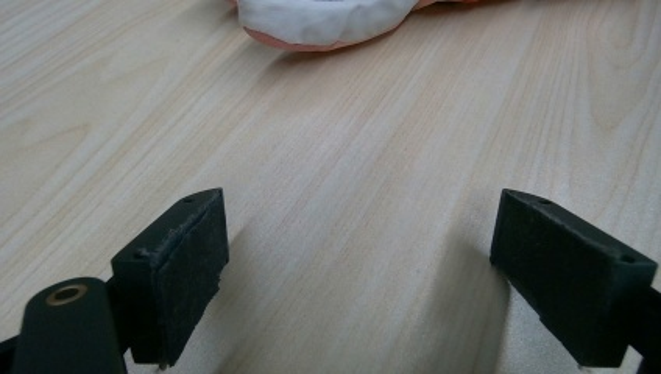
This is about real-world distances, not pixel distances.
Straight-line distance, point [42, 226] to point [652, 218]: 19.9 centimetres.
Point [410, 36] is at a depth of 15.1 centimetres.
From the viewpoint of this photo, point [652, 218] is 11.1 centimetres away.
